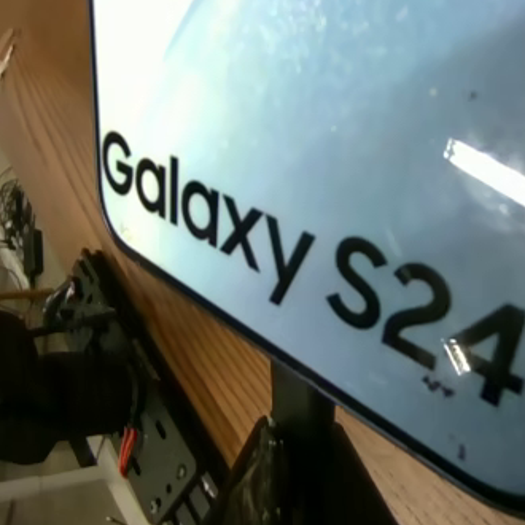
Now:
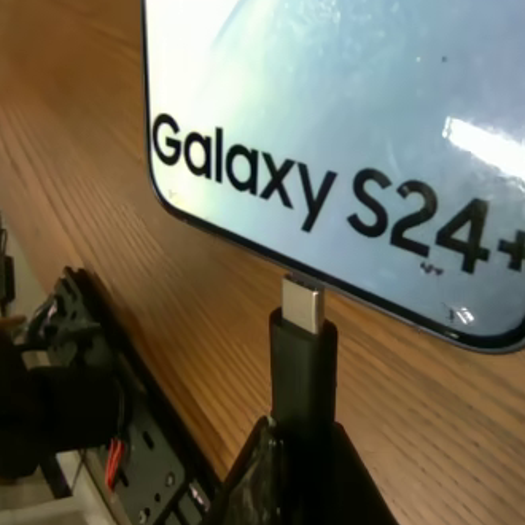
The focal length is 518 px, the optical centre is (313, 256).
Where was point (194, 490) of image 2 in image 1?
[206, 483]
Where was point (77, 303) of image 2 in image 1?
[93, 286]
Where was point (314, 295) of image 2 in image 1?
moved
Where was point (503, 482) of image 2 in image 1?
out of view
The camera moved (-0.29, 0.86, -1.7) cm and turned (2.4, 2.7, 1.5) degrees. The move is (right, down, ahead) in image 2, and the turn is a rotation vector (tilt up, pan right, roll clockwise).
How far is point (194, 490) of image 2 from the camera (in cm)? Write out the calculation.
In image 1: (206, 483)
Lens distortion: small
With the camera's turn undone = (206, 483) rotated by (-2.4, -2.7, -1.5) degrees = (184, 515)
Parallax in y = 515 − 490 = 25 px
Pixels from centre = 515 − 256 = 259 px
Depth = (focal length × move down − pixels from centre × move ahead) ÷ parallax = (518 × 0.86 − 259 × (-1.7)) ÷ 25 = (445.48 − (-440.3)) ÷ 25 = 885.78 ÷ 25 = 35.4 cm
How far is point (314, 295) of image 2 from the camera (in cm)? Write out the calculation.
In image 1: it moved, so can't triangulate
Estimated depth ≈ 8.3 cm
